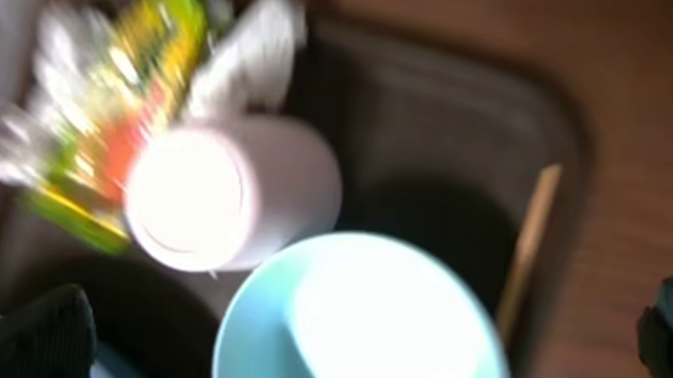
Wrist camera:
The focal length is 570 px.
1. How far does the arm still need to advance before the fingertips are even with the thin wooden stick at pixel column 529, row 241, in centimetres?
13.6 centimetres from the fingertips.
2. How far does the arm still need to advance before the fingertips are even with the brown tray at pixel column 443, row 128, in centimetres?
17.6 centimetres from the fingertips.
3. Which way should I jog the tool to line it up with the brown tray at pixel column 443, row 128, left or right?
Pretty sure it's right.
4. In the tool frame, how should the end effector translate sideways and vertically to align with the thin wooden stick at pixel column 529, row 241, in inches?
You'd move 2.9 inches right and 3.2 inches down.
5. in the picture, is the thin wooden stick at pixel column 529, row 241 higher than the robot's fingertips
Yes.
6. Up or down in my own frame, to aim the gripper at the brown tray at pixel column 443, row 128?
It's down.
